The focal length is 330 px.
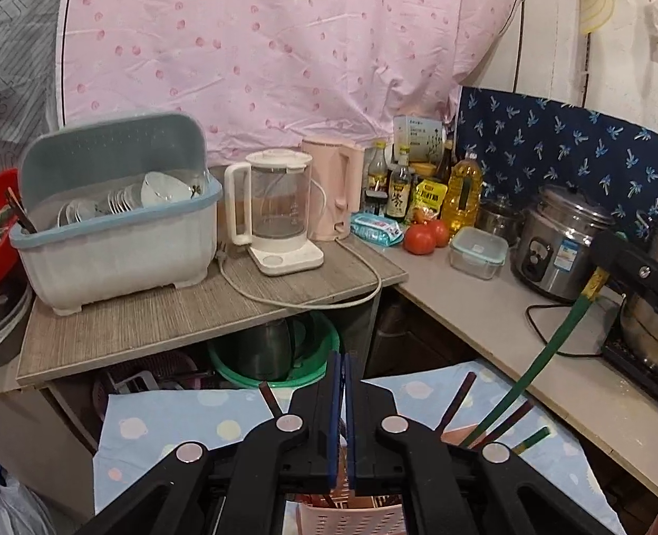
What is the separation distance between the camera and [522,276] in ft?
2.467

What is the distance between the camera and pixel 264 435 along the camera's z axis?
7.3cm

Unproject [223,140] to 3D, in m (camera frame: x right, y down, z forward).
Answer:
(-0.263, -0.314, 0.730)

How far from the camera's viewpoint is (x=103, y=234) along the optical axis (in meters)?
0.423

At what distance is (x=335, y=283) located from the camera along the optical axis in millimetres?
653

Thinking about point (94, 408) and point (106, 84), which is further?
point (94, 408)

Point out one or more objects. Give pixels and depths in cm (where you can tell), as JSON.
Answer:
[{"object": "grey dish drainer", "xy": [115, 244], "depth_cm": 44.5}, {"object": "spotted blue tablecloth", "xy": [167, 429], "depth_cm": 38.2}, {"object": "white kettle", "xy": [279, 218], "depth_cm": 65.3}, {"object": "green basin", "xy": [326, 345]}, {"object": "pink kettle", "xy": [333, 197], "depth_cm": 75.5}, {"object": "food box", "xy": [478, 251], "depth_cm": 75.9}]

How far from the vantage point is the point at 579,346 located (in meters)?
0.544

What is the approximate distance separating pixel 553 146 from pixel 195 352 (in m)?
1.233

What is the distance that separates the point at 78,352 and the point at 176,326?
0.602ft

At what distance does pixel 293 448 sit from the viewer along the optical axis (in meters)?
0.073

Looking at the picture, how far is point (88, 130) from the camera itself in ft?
1.445

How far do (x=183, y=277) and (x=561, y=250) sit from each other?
83.5 cm

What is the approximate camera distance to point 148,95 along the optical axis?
22.64 inches

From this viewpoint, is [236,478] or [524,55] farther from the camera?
[524,55]

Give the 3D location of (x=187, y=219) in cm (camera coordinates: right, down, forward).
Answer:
(-23.5, -8.1, 50.3)

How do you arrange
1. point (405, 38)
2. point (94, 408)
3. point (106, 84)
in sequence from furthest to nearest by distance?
point (405, 38) → point (94, 408) → point (106, 84)

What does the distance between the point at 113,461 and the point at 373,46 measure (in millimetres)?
1150
